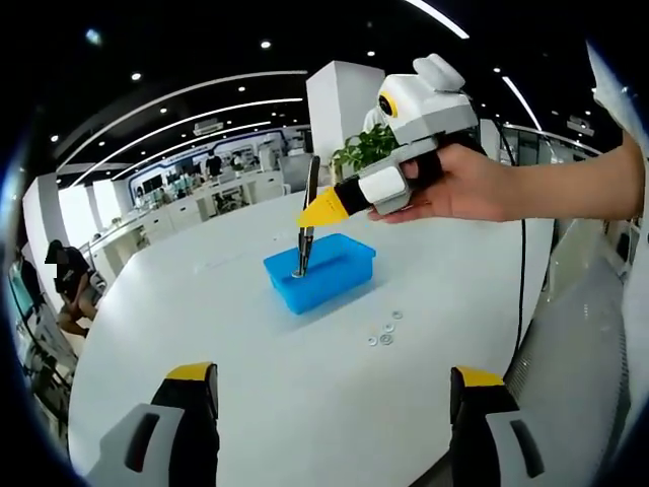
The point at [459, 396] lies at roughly 2.7 inches from the camera.
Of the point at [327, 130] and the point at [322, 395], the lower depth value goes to the point at [322, 395].
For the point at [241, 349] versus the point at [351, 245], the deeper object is the point at [351, 245].
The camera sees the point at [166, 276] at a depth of 18.7 inches.
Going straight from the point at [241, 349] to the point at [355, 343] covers 6.3 inches.
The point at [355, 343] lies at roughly 10.4 inches from the camera.
